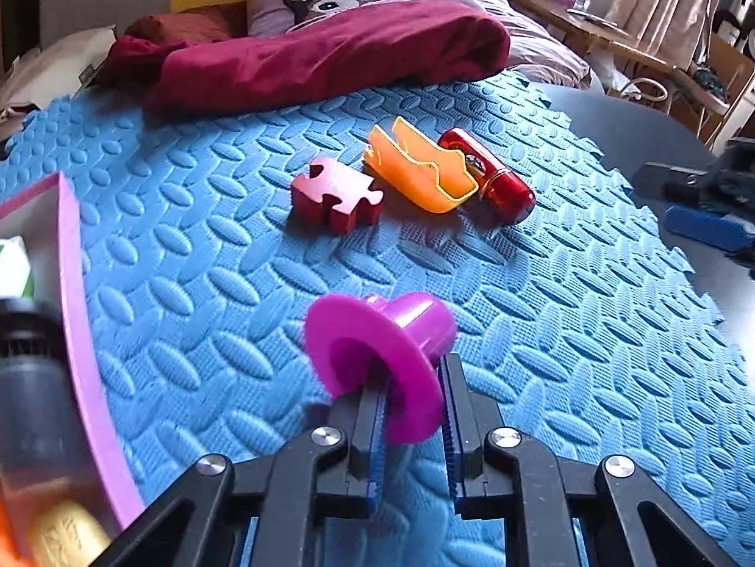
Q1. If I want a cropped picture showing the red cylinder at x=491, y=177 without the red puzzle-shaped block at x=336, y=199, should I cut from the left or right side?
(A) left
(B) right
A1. A

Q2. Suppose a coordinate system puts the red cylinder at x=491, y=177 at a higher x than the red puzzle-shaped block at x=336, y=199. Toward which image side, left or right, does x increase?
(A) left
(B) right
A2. B

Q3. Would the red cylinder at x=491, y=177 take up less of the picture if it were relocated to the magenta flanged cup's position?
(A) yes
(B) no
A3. B

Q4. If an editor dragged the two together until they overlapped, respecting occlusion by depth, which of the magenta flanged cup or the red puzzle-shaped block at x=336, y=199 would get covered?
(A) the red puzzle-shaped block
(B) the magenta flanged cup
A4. A

